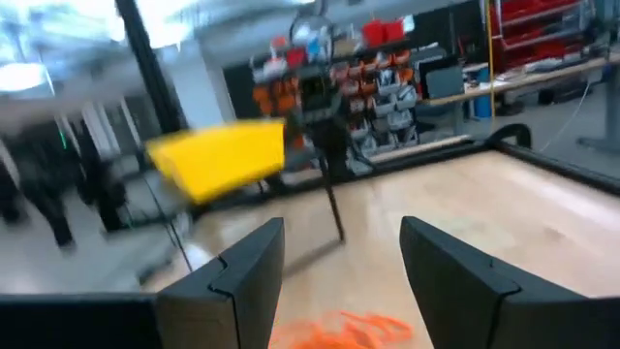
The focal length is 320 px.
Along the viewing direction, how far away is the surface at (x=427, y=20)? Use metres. 4.431 metres
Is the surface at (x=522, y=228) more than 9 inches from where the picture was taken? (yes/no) yes
